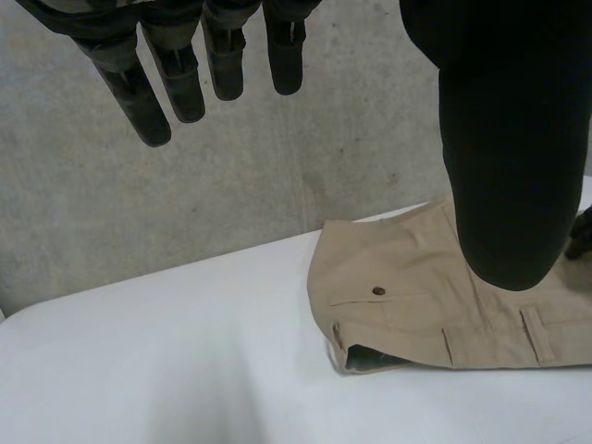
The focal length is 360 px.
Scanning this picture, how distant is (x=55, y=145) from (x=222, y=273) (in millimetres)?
344

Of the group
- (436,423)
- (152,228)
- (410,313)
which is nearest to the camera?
(436,423)

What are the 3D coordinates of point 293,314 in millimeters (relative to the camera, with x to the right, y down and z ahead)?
(-4, 126, 515)

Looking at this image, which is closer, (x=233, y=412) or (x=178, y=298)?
(x=233, y=412)

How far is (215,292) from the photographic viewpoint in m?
0.59

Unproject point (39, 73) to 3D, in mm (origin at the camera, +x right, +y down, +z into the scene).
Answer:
(-395, -233, 552)

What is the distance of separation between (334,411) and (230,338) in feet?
0.59

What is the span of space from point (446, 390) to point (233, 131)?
0.52 metres

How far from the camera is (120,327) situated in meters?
0.54

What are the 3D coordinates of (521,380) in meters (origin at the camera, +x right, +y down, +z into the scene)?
(0.231, 0.160, 0.370)

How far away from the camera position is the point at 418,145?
783 mm

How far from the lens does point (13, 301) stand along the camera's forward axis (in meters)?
0.64

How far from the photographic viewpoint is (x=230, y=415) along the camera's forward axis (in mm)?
368

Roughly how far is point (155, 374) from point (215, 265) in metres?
0.27

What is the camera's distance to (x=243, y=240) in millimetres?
729

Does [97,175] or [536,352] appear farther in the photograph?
[97,175]

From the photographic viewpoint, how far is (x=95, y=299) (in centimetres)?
62.6

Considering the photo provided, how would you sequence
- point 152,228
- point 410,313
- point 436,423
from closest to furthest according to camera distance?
point 436,423 < point 410,313 < point 152,228

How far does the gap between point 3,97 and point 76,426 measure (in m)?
0.49

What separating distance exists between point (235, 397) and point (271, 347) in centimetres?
8.3

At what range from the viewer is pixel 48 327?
56.4 centimetres

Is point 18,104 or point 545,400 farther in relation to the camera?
point 18,104

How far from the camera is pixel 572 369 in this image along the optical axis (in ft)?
1.24
